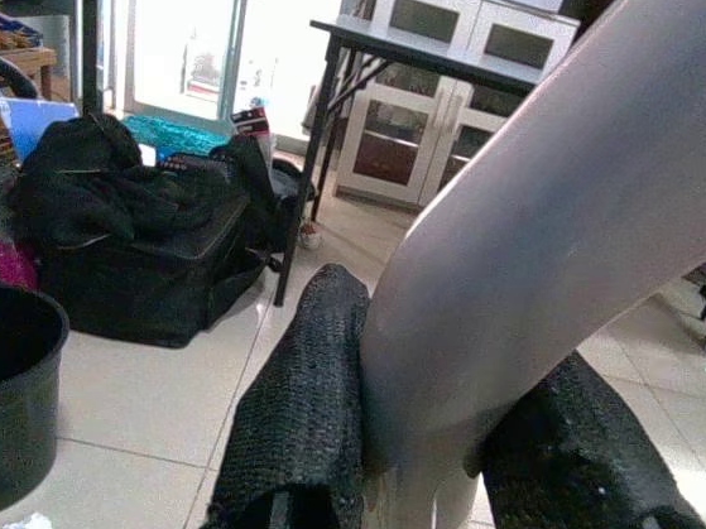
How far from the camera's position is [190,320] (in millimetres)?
1100

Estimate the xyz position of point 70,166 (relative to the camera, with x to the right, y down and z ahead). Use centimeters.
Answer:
(-55.6, -19.4, 101.1)

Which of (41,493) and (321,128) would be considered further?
(321,128)

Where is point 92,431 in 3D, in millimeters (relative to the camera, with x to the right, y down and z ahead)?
(-449, 288, 898)

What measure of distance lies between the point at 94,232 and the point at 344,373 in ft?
3.36

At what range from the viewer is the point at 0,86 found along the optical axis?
1106 millimetres

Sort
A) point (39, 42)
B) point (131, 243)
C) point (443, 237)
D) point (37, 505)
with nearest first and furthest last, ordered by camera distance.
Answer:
point (443, 237), point (37, 505), point (131, 243), point (39, 42)

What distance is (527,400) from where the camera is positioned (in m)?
0.06

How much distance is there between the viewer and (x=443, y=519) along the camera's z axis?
0.08 m

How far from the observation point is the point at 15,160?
1073mm

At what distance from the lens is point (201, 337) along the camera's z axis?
1.16 m

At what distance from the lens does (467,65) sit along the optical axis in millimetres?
1025

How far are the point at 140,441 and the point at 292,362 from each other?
960mm

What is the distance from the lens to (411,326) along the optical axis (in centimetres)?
6.0

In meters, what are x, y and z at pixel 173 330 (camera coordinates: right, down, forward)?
(-0.376, 0.138, 1.087)

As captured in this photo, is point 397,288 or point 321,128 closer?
point 397,288

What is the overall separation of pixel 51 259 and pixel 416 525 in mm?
1094

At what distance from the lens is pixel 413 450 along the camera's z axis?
6.8cm

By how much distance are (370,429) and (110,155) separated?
1162mm

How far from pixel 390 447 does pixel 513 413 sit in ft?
0.06

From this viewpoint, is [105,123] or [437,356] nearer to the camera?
[437,356]

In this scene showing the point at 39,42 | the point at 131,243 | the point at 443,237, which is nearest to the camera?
the point at 443,237

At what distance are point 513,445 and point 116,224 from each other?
103.0cm
